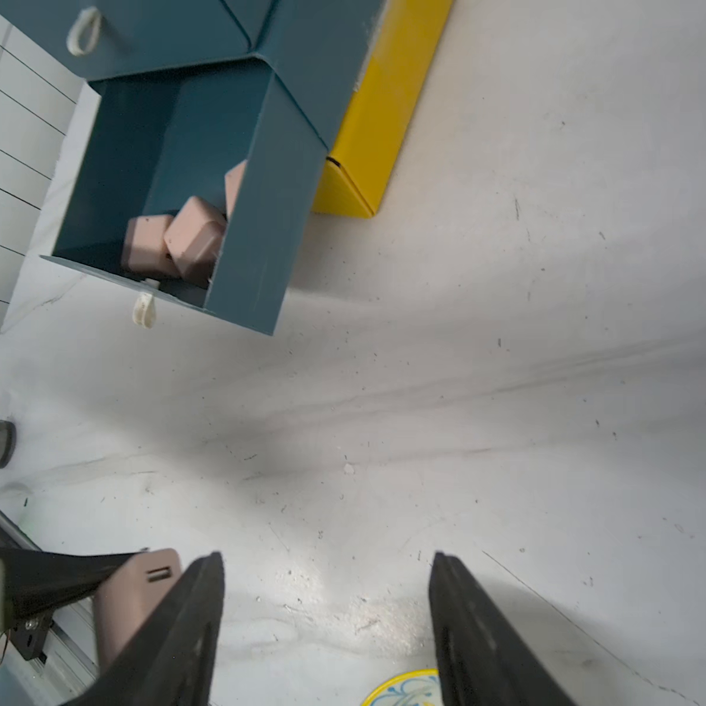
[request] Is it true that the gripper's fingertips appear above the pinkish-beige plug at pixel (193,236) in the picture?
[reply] No.
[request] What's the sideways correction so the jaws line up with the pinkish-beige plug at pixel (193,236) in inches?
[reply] From here, 3.5 inches left.
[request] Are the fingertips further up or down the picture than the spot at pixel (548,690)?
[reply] In the picture, the fingertips appear further up.
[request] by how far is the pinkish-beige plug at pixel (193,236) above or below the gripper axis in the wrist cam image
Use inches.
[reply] A correction of 1.4 inches up.
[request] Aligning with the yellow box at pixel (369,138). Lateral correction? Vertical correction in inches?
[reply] 1.1 inches right and 3.5 inches up should do it.
